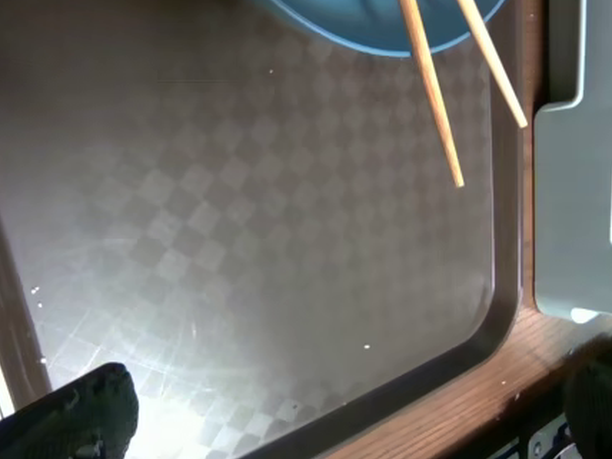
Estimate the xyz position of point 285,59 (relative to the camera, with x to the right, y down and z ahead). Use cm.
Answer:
(-0.9, -8.1, 22.0)

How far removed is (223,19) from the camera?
0.668 feet

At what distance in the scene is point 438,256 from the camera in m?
0.293

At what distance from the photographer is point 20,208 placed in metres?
0.180

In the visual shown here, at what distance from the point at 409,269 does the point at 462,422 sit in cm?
14.4

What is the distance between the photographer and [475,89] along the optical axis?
285 millimetres

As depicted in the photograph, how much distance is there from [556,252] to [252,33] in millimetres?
266

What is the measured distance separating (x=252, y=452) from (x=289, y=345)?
0.059 metres

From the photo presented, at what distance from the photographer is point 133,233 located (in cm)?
20.1

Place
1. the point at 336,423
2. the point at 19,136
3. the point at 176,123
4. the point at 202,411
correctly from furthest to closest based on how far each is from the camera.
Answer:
the point at 336,423 > the point at 202,411 > the point at 176,123 > the point at 19,136

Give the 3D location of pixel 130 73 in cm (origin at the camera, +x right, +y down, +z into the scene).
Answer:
(-6.9, -6.2, 19.0)

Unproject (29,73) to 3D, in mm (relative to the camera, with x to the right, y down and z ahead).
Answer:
(-99, -56, 174)

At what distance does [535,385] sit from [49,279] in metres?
0.370

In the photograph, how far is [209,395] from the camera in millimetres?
230

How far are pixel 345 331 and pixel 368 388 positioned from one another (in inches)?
1.75

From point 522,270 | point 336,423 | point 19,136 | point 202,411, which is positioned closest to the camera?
point 19,136

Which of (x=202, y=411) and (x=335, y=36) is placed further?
(x=202, y=411)

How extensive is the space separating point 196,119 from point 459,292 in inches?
8.08

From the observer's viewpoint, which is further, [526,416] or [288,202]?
[526,416]

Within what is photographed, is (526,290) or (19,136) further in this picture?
(526,290)

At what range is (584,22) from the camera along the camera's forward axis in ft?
0.914

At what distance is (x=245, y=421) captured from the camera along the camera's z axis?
0.798ft

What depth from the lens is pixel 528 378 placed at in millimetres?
373
